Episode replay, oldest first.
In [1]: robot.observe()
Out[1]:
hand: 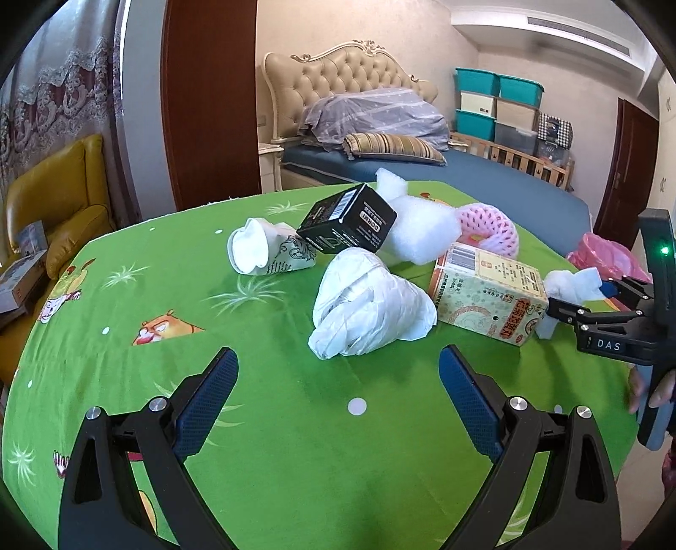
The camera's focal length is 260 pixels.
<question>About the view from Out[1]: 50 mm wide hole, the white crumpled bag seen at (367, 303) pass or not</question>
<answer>no</answer>
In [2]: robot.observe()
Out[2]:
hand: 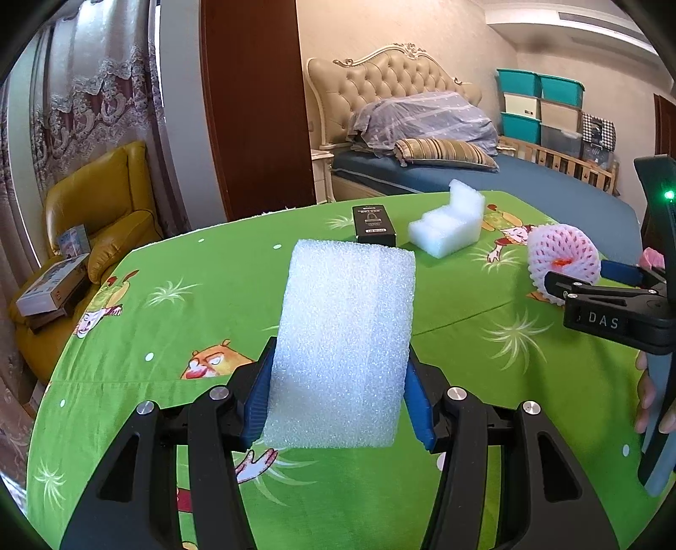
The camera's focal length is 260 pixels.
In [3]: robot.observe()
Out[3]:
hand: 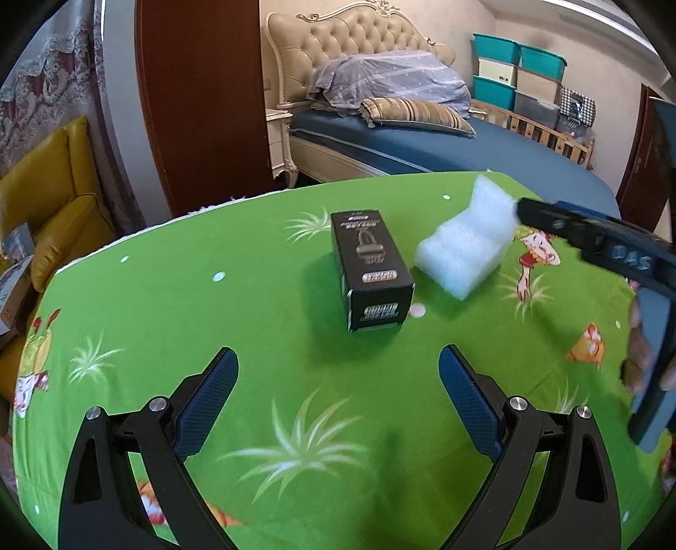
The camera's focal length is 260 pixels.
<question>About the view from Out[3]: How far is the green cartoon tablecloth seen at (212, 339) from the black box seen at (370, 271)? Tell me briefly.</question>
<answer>About 118 mm.</answer>
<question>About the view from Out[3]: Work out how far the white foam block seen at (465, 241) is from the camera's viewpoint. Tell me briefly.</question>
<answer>Depth: 185 mm.</answer>
